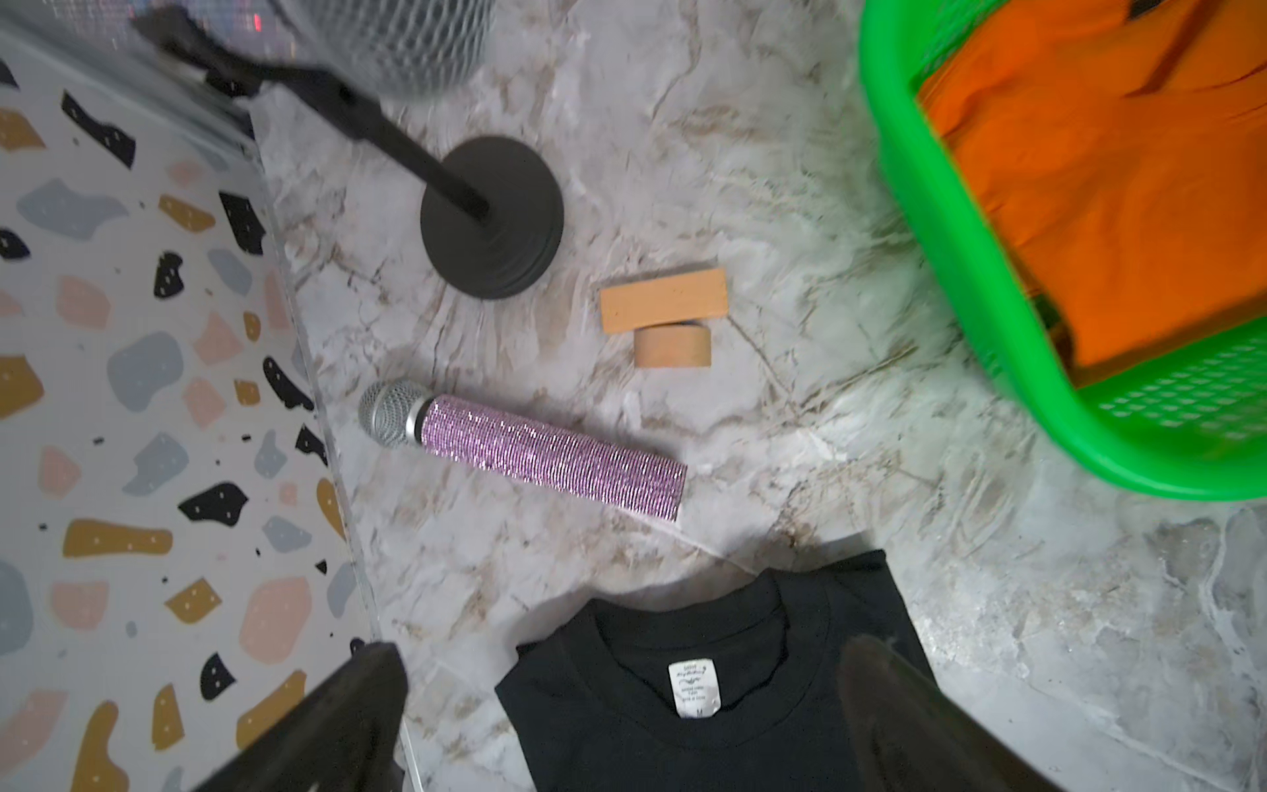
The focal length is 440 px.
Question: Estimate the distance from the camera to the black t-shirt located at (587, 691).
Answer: 29.5 cm

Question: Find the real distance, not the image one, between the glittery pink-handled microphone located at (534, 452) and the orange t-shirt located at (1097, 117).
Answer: 36.3 cm

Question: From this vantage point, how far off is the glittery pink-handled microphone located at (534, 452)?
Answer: 29.1 cm

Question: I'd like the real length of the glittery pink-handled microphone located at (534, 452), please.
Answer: 22.9 cm

